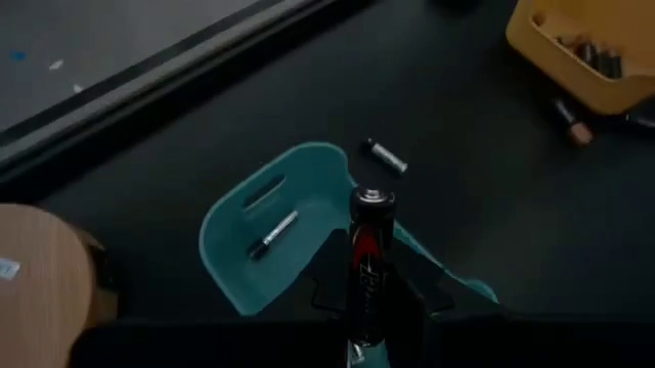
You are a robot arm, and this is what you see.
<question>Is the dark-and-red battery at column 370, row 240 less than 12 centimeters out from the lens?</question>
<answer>Yes.</answer>
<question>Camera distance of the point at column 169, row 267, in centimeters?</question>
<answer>23 centimeters.</answer>
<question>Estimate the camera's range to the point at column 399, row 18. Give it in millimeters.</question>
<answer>358 millimeters.</answer>
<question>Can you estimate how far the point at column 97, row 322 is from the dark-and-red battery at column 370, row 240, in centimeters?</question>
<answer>19 centimeters.</answer>
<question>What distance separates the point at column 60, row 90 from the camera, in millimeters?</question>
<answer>1309 millimeters.</answer>
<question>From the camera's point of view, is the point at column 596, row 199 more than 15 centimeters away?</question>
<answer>Yes.</answer>
